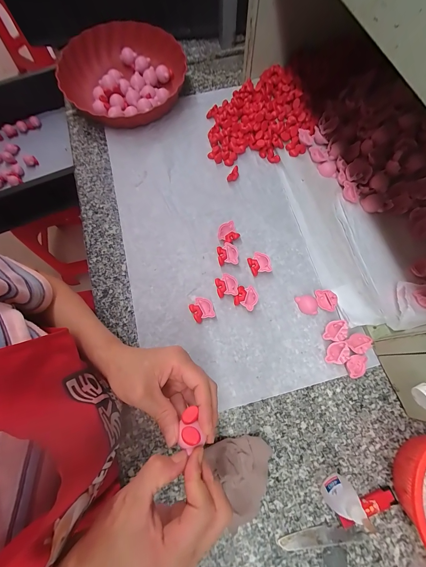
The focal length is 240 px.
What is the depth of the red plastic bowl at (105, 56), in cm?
49.7
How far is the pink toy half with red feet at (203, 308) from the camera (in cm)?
37.3
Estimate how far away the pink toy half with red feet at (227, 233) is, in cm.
40.8
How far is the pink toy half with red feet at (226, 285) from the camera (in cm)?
38.3
